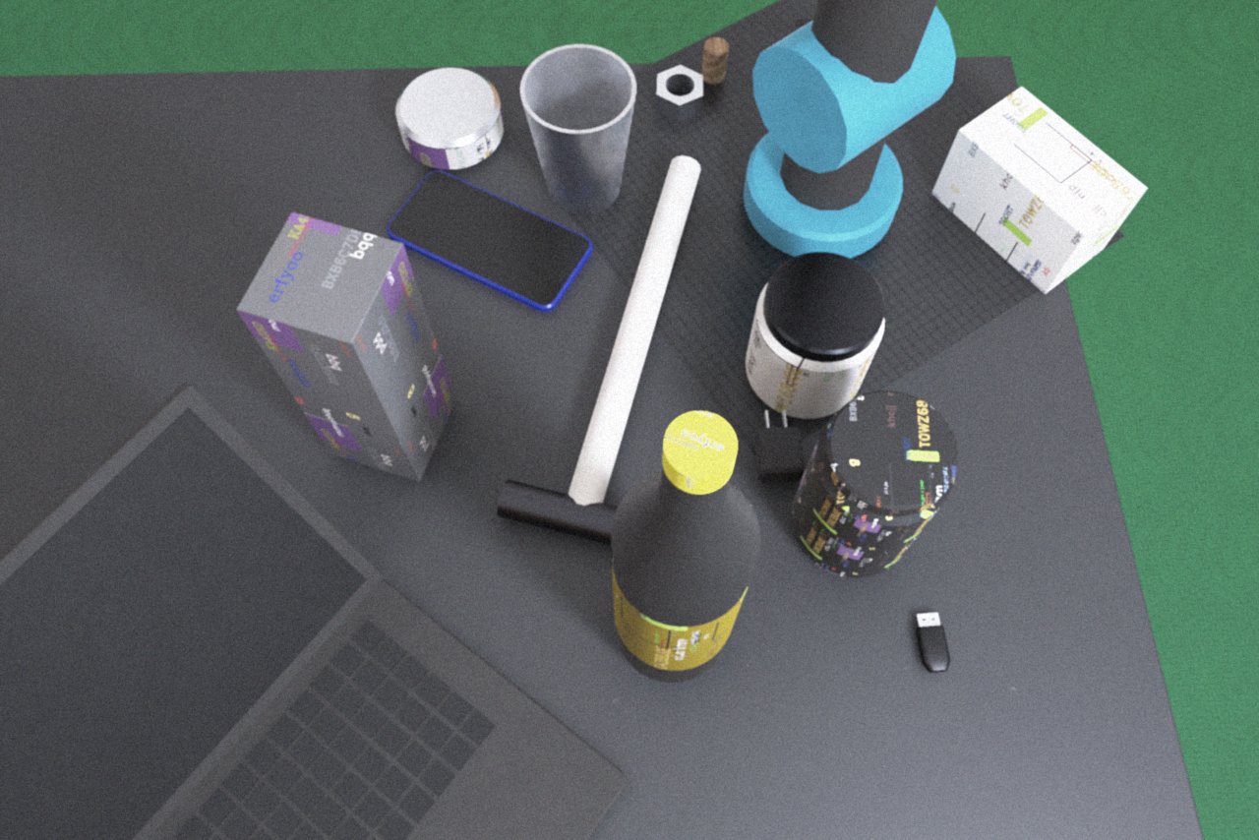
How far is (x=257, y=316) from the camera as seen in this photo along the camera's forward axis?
0.561 m

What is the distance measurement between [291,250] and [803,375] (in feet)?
1.096

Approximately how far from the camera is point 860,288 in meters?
0.688

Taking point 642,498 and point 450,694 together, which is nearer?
point 642,498

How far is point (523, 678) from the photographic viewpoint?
26.60 inches

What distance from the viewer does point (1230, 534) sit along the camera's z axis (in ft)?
5.478

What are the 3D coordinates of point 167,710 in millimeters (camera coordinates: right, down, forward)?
(-272, 171, 607)

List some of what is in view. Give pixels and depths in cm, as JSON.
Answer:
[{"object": "box", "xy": [1035, 189], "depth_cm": 74.8}, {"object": "plug", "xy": [932, 642], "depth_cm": 67.6}]

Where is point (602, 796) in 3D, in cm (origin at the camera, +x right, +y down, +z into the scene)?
(-1.7, 23.2, 63.3)

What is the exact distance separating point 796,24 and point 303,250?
54.5cm

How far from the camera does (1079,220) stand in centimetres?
73.7

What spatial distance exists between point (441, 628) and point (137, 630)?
0.183m

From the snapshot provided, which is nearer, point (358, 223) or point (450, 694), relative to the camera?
point (450, 694)

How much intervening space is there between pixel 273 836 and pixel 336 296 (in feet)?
1.082

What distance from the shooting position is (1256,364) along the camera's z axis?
180.3 cm

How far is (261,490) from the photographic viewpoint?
24.01 inches

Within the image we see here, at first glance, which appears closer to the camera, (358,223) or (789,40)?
(789,40)

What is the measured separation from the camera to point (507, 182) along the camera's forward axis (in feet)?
2.780
